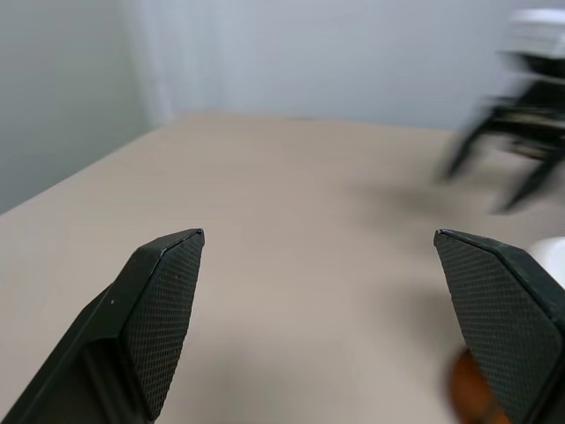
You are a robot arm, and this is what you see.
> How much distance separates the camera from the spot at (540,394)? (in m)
approximately 0.061 meters
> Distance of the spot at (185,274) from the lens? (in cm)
approximately 8.7 centimeters
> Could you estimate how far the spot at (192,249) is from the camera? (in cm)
approximately 9.3 centimeters
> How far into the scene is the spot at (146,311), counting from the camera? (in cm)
approximately 6.5 centimeters
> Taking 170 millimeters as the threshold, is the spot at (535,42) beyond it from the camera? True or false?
true
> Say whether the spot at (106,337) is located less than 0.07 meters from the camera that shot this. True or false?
true
